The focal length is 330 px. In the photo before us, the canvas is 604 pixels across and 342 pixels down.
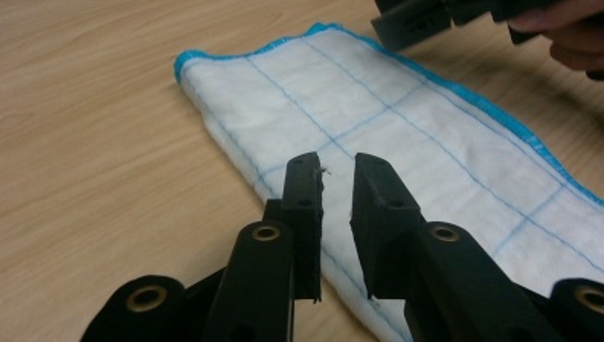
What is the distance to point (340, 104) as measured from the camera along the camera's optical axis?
0.669 feet

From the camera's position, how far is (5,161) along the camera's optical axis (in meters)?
0.171

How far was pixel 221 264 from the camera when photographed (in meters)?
0.146

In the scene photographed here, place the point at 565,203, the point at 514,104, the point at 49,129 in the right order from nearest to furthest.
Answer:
the point at 565,203 < the point at 49,129 < the point at 514,104

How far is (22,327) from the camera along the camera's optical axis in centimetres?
12.6

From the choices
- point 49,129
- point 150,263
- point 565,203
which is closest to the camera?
point 150,263

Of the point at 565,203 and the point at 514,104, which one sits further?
the point at 514,104

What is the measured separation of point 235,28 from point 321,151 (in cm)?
14.3

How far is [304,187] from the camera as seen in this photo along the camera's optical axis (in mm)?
87

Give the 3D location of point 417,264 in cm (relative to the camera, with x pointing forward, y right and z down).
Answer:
(7.2, 2.5, 2.0)

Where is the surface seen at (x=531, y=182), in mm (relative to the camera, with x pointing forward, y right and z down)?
(172, 121, 6)

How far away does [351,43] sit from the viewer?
24.6 cm

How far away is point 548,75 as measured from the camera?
24.9 cm

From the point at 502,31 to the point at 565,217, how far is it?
0.194 m

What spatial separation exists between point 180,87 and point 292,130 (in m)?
0.085

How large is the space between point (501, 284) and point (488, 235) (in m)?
0.120

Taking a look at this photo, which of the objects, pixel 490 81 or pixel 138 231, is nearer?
pixel 138 231

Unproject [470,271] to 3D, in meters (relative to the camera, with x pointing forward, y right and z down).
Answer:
(0.060, 0.031, 0.018)

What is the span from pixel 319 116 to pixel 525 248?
4.90 inches

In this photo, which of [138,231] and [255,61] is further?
[255,61]

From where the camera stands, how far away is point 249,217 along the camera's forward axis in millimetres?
160

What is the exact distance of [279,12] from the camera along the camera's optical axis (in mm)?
277

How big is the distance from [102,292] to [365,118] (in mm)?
159
